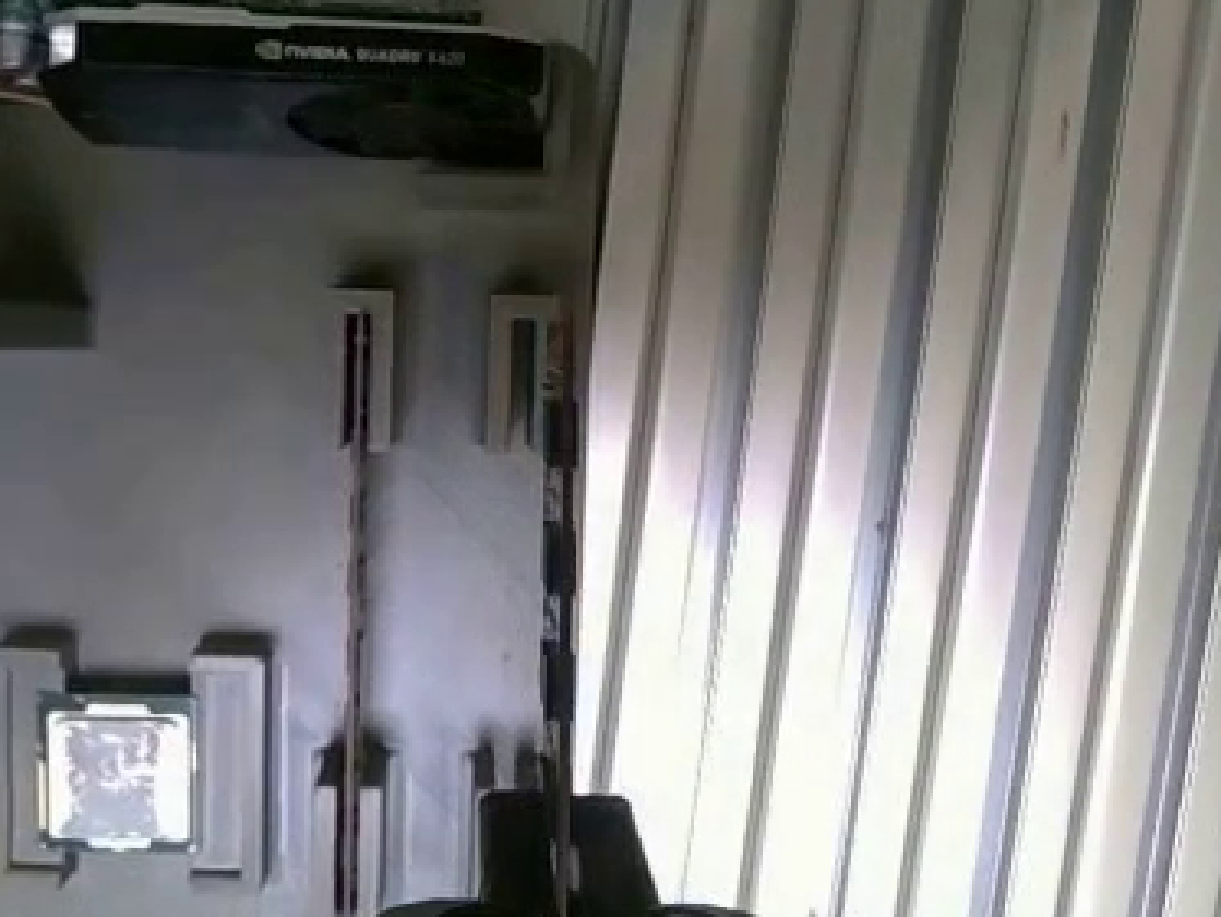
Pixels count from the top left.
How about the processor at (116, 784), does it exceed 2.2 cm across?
Yes
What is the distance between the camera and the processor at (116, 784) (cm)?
29.7 cm
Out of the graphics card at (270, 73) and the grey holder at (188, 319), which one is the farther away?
The grey holder
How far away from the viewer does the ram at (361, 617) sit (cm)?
30.5 cm
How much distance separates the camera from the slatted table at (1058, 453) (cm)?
31.0 cm
